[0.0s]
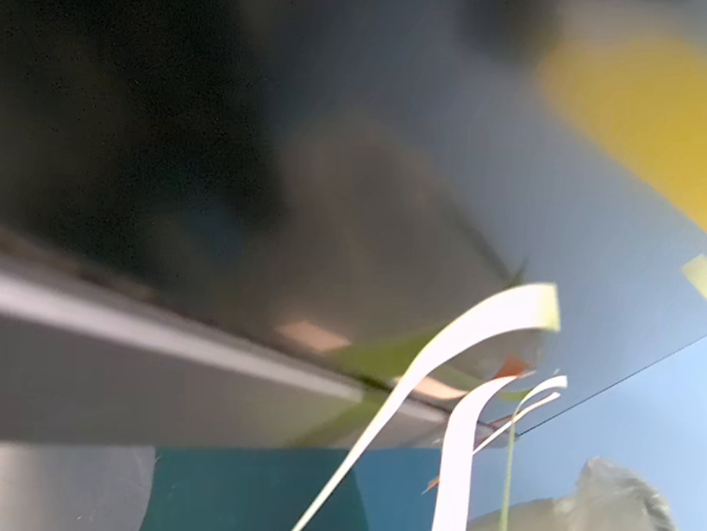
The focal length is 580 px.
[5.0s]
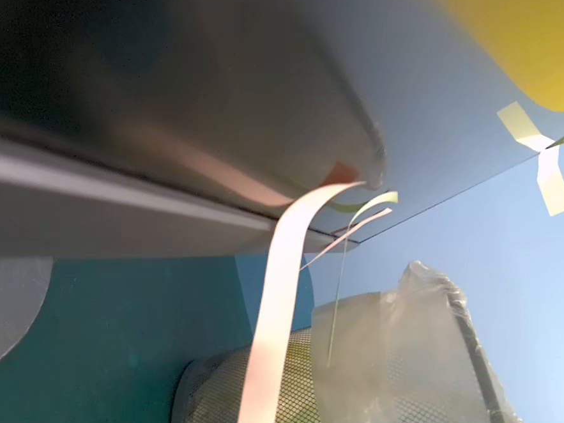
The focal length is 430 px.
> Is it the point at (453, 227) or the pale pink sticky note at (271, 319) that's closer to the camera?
pale pink sticky note at (271, 319)
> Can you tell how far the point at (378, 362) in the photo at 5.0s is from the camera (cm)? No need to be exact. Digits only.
32
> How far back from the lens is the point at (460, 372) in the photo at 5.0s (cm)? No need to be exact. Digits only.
30
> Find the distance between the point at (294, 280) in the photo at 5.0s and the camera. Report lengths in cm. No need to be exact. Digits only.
12
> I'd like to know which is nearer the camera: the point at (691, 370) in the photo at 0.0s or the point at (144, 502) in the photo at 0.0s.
point at (144, 502) in the photo at 0.0s
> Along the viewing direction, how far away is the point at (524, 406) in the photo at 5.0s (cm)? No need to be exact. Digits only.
64
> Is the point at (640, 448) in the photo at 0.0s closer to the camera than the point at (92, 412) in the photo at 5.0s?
No
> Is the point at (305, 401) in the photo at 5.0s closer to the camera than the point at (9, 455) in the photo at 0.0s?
No
